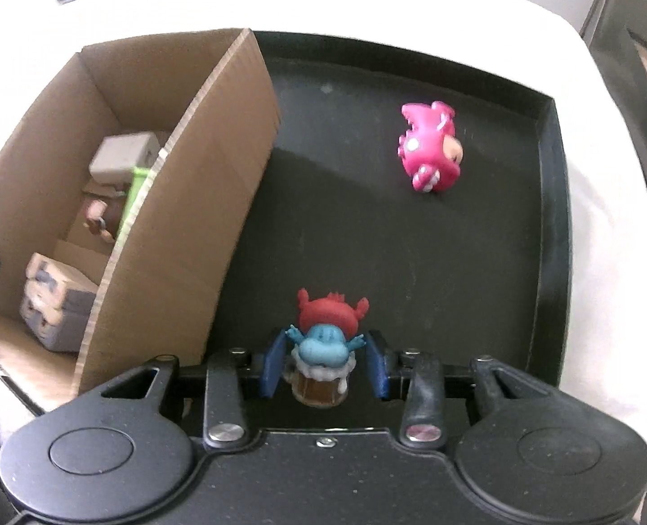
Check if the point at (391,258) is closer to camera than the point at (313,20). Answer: Yep.
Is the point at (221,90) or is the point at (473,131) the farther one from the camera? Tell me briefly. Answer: Probably the point at (473,131).
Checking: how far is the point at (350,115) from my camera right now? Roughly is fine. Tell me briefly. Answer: The depth is 24 cm.
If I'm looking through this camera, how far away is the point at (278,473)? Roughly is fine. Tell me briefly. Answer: Somewhere near 5 cm.
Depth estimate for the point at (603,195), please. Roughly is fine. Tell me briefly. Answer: 21 cm from the camera.
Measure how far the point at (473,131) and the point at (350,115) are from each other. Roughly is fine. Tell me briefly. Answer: ~10 cm
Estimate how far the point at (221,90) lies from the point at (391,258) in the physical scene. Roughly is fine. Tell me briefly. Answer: About 13 cm apart.
